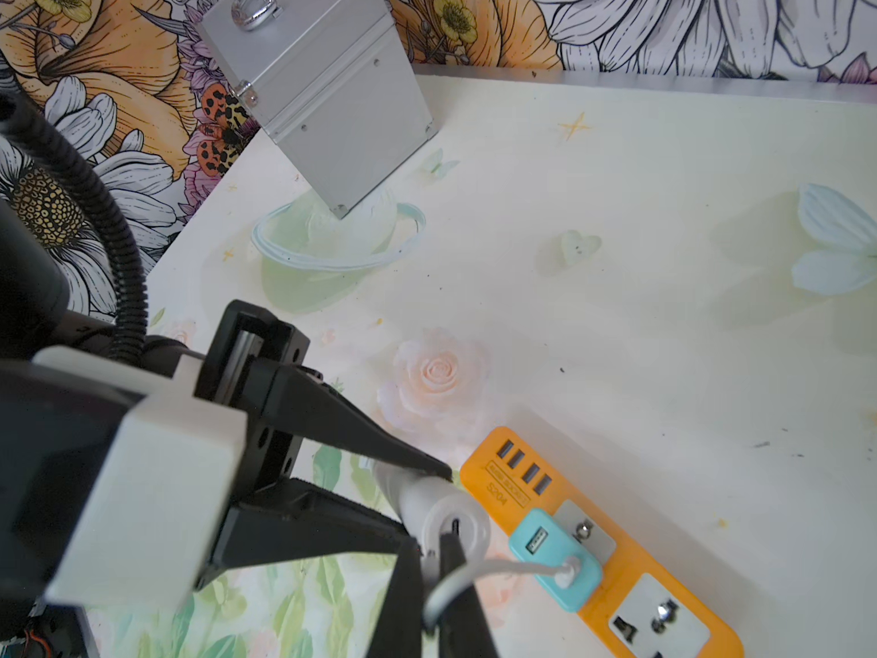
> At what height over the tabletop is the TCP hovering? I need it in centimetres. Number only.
19.9
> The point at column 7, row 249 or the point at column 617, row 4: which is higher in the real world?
point at column 7, row 249
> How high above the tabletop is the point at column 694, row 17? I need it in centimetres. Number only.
3.5
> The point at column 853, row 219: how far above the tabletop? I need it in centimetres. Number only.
0.0
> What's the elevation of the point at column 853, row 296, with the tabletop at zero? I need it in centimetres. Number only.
0.0
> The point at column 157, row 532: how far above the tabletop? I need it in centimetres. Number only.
24.8
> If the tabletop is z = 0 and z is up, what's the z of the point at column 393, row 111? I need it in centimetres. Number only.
5.7
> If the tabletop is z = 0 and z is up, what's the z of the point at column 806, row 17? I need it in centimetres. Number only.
3.2
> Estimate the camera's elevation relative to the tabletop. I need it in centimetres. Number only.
29.9
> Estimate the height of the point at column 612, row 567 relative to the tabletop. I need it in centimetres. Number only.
6.3
